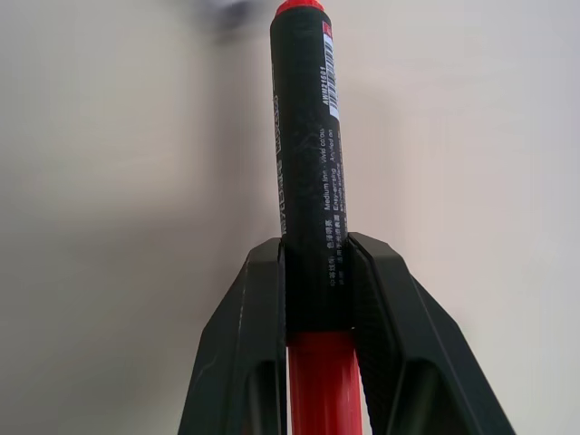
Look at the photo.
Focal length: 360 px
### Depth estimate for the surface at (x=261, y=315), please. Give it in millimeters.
63 millimeters

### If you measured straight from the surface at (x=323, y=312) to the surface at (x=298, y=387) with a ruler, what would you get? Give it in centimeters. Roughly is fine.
2 centimeters

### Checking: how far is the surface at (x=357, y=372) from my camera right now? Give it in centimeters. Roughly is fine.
9 centimeters

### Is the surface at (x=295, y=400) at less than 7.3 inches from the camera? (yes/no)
yes

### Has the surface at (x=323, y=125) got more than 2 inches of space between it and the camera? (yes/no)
yes

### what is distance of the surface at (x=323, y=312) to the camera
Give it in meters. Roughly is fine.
0.08 meters

